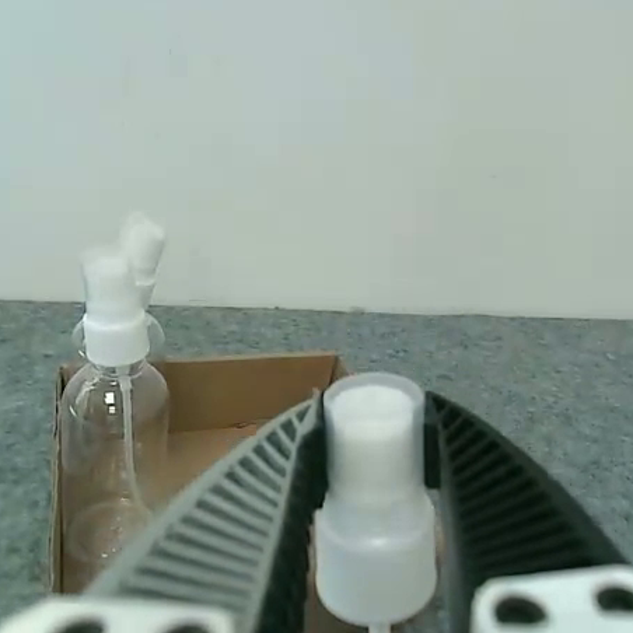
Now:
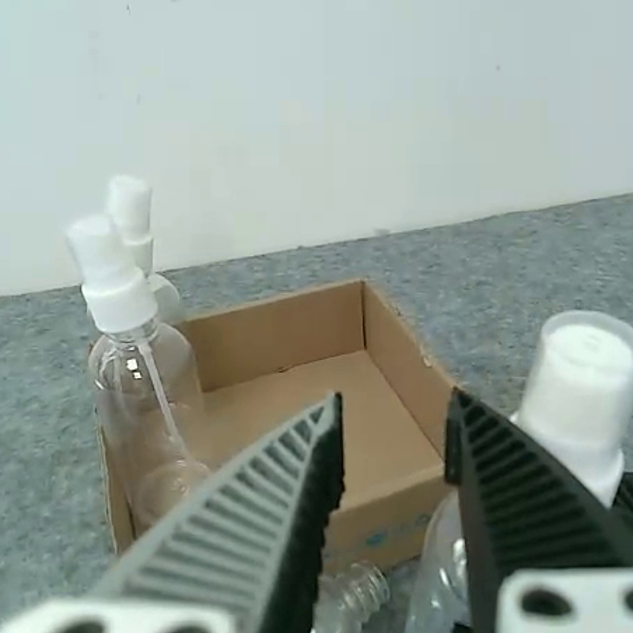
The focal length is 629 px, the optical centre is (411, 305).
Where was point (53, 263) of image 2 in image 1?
[30, 276]
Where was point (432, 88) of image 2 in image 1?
[431, 190]
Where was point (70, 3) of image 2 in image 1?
[118, 44]
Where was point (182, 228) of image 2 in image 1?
[167, 268]
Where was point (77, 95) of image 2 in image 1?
[101, 126]
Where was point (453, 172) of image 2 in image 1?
[434, 267]
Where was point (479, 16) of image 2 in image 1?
[486, 137]
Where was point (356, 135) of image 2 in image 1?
[353, 215]
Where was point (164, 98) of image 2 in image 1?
[183, 146]
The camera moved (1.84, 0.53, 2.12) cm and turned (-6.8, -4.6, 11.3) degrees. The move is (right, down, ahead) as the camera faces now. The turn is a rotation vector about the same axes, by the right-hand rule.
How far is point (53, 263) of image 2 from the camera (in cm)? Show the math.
In image 1: (30, 276)
Lens distortion: small
With the camera's turn undone = (30, 276) rotated by (6.8, 4.6, -11.3) degrees = (88, 272)
Disparity in x = 88 - 53 = 35 px
Pixels from centre = 88 - 411 = -323 px
Depth = (focal length * move right - pixels from centre * move ahead) / disparity = (629 * 1.84 - (-323) * 2.12) / 35 = (1157.36 - (-684.76)) / 35 = 1842.12 / 35 = 52.6 cm
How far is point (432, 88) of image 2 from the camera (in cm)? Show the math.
In image 1: (431, 190)
Lens distortion: small
With the camera's turn undone = (431, 190) rotated by (6.8, 4.6, -11.3) degrees = (452, 104)
Disparity in x = 452 - 432 = 20 px
Pixels from centre = 452 - 411 = 41 px
Depth = (focal length * move right - pixels from centre * move ahead) / disparity = (629 * 1.84 - 41 * 2.12) / 20 = (1157.36 - 86.92) / 20 = 1070.44 / 20 = 53.5 cm
